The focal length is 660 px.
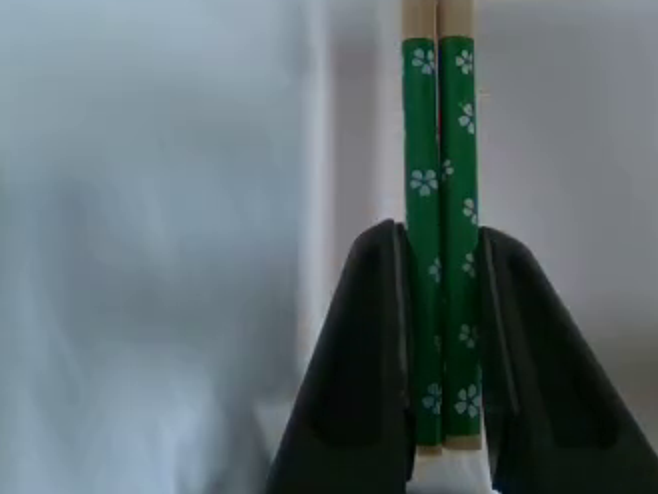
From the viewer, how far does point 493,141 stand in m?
0.643

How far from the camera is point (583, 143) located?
2.017 ft

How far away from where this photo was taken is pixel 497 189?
2.100 ft

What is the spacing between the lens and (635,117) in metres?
0.598

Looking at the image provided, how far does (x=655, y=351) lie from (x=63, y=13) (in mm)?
600

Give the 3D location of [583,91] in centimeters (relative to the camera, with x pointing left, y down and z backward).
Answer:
(-24.6, -15.1, -61.6)

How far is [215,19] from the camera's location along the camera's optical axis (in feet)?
1.899

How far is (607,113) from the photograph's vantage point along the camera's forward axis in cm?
60.7

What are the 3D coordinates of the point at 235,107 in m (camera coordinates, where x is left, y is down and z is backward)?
(0.115, -0.174, -0.833)

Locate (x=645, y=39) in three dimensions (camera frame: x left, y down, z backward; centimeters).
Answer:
(-30.0, -19.8, -59.8)

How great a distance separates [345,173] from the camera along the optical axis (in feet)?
1.899

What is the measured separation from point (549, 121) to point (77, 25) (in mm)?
441

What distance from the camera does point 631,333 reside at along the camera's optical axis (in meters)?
0.590

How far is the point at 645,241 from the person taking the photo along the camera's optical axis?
59.0 centimetres

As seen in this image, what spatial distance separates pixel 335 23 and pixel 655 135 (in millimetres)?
313
